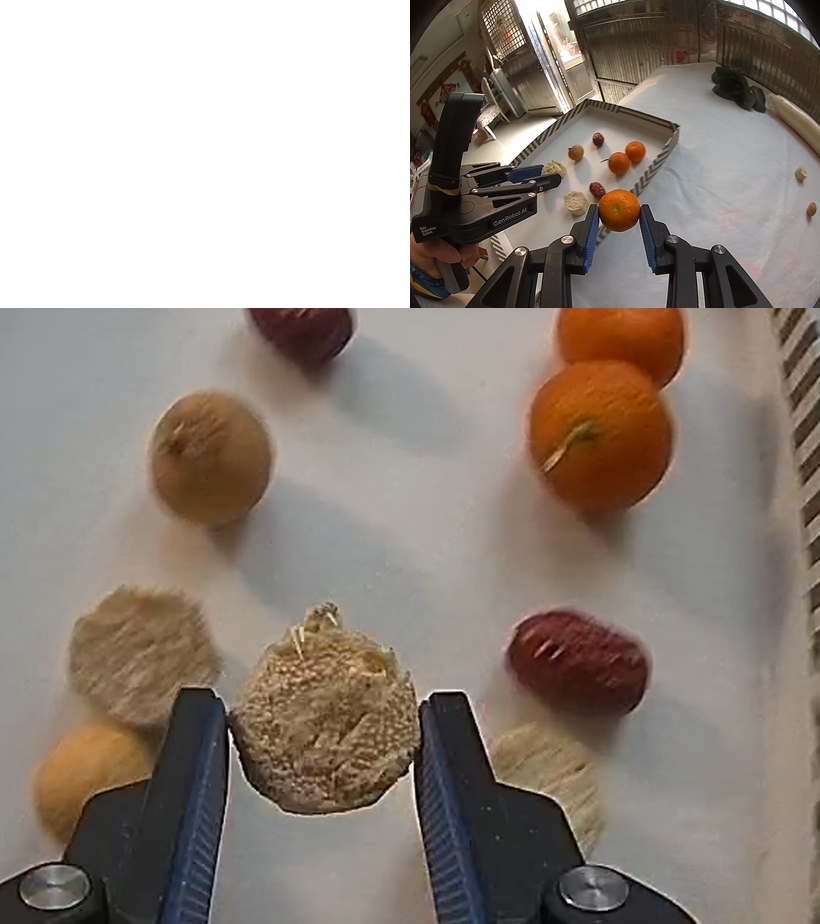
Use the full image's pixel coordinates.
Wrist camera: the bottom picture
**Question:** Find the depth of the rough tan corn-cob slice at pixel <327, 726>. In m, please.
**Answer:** Around 0.116 metres

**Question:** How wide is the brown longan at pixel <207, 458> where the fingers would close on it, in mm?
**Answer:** Around 26 millimetres

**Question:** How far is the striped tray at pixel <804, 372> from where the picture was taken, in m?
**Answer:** Around 0.184 metres

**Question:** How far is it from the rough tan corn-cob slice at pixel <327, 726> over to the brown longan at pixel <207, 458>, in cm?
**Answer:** Around 7.5 centimetres

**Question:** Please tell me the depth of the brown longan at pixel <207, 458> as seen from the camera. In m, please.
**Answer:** Around 0.176 metres

